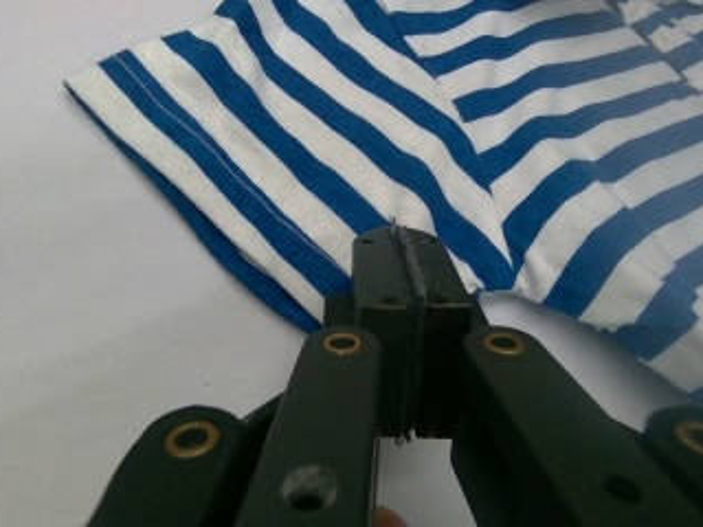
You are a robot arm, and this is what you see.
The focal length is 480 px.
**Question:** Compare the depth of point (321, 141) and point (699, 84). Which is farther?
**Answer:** point (699, 84)

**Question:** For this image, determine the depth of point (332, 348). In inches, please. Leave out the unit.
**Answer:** 2.8

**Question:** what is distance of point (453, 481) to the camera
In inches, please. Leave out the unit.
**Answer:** 3.7

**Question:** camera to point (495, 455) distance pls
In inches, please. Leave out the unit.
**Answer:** 2.5

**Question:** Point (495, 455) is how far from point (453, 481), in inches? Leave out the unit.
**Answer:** 1.4

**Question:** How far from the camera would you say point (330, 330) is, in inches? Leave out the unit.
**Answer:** 2.9

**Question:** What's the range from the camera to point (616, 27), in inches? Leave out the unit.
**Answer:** 7.2

